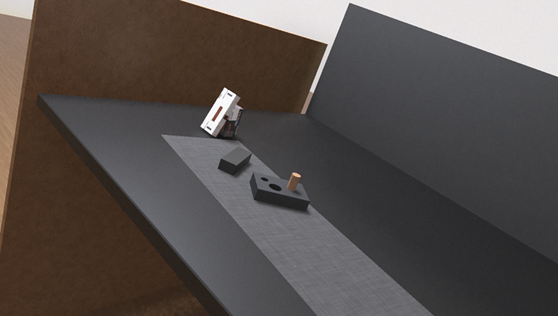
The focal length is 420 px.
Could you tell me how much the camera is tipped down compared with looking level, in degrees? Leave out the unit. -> 20
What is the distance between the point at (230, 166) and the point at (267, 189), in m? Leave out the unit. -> 0.11
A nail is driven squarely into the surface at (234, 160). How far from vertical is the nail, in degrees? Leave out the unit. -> 1
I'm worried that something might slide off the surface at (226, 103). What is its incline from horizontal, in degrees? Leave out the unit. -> 71
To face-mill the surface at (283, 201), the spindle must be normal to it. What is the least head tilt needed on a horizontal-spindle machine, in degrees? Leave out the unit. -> 0
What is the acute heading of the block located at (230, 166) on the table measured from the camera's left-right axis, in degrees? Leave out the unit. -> 74
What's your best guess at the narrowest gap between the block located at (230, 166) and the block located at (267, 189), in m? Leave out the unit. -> 0.04
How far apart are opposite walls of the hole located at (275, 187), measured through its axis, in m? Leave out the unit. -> 0.03
